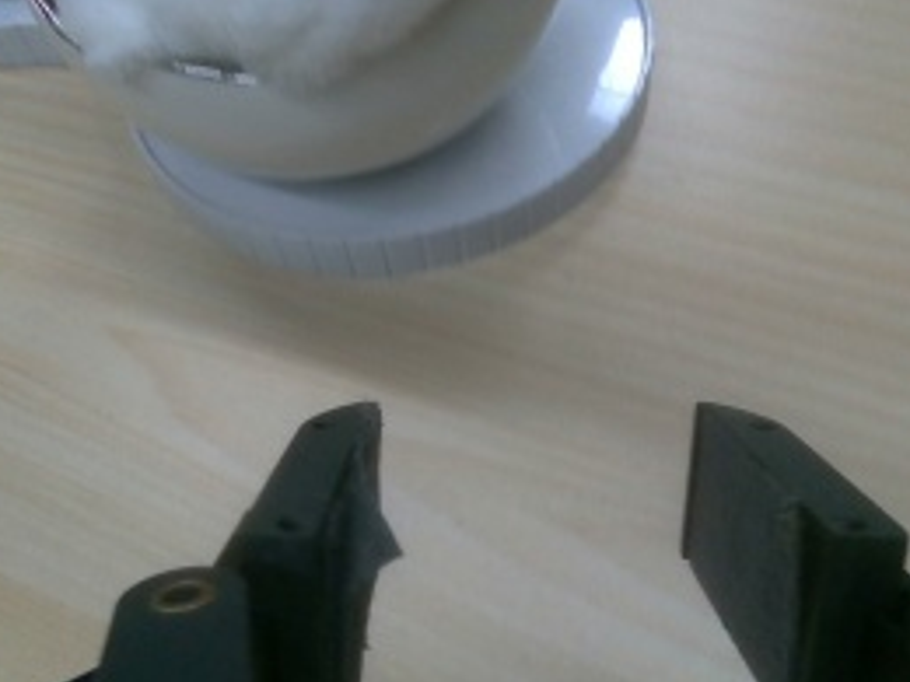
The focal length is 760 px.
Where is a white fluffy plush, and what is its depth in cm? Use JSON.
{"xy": [299, 33], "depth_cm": 13.9}
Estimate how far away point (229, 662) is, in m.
0.06
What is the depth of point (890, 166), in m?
0.21
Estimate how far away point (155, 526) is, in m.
0.18
